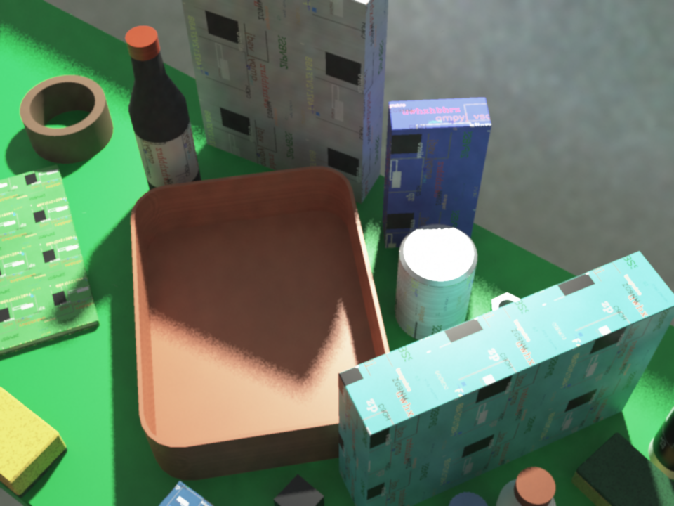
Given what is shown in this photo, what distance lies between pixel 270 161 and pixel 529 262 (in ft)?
1.04

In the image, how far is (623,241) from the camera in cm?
121.6

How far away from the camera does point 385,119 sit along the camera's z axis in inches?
52.59

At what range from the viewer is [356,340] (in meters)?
0.94

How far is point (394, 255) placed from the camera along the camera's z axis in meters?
1.01

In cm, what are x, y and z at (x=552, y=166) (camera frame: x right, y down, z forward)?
(27.9, -11.3, 119.8)

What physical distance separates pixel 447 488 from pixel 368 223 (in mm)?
319

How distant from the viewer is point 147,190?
1066 millimetres

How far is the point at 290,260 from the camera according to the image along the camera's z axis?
100.3 centimetres

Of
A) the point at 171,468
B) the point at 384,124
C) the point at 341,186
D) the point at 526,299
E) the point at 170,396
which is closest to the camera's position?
the point at 526,299

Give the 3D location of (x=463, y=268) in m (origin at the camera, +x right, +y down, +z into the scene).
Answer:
(0.118, 0.014, 0.865)

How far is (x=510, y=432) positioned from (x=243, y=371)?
274 millimetres

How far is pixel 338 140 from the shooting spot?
98.6cm

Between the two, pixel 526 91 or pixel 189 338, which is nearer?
pixel 189 338

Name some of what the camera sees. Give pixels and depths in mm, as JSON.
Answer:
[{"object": "bottle", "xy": [159, 115], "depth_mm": 929}, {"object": "can", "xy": [434, 280], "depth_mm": 858}]

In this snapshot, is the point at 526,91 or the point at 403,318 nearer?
the point at 403,318

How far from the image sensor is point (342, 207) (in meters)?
1.02

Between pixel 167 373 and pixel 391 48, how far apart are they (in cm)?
55.0
